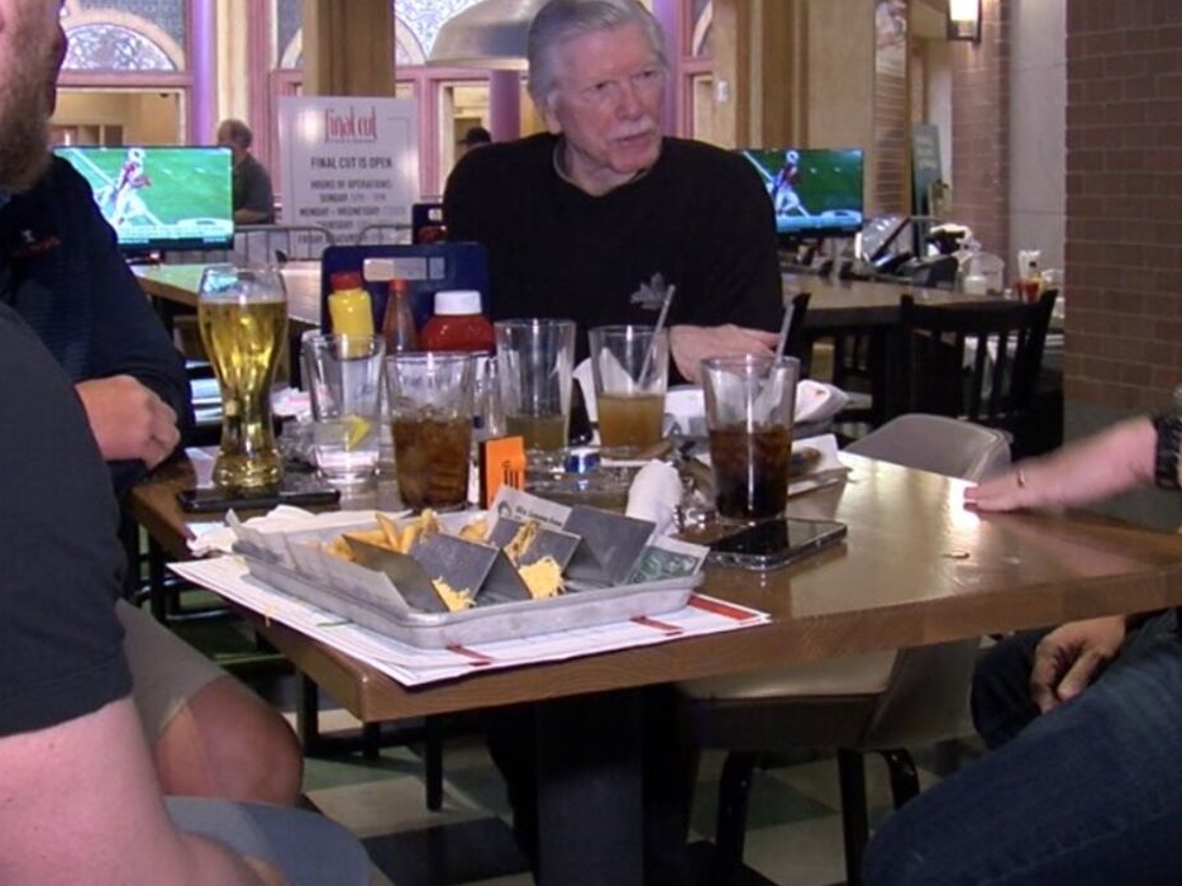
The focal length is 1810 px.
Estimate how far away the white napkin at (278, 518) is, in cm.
181.2
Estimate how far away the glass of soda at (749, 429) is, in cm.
187.5
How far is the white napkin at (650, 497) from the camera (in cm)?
178.1
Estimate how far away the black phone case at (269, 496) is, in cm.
198.3
